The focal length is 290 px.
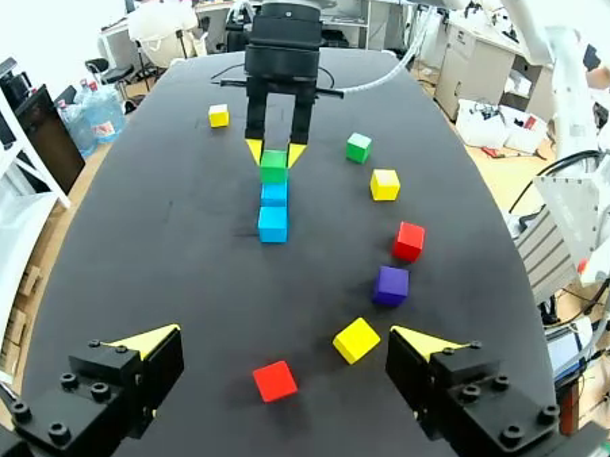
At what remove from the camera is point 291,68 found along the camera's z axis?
24.6cm

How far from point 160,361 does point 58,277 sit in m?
0.361

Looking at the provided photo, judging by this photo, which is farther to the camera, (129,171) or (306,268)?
(129,171)

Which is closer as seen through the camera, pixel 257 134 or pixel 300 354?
pixel 300 354

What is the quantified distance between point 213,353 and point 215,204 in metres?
0.196

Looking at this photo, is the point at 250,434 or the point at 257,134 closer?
the point at 250,434

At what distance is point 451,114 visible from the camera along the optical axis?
187.1 cm

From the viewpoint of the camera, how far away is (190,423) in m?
0.208

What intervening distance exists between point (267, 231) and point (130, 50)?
3.039 meters

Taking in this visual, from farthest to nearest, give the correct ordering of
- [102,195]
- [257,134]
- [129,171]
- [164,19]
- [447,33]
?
[447,33] → [164,19] → [129,171] → [102,195] → [257,134]

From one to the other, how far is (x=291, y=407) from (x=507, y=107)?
2.572 m

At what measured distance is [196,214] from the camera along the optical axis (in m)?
0.358

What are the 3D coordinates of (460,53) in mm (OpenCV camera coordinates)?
(1148, -1246, 1542)

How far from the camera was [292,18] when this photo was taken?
22.1 cm

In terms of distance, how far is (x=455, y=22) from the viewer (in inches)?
57.44

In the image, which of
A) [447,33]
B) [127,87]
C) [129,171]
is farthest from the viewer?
[127,87]

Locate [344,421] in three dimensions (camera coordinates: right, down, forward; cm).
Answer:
(4.0, 17.8, 21.9)

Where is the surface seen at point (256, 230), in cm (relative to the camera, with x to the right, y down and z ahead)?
(-5.9, 0.2, 34.4)

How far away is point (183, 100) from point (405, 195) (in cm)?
50.3

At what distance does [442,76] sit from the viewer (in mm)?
1847

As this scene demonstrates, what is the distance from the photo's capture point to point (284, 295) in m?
0.296

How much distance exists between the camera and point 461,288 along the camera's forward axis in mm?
301

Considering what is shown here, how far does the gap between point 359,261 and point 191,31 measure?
216.4cm
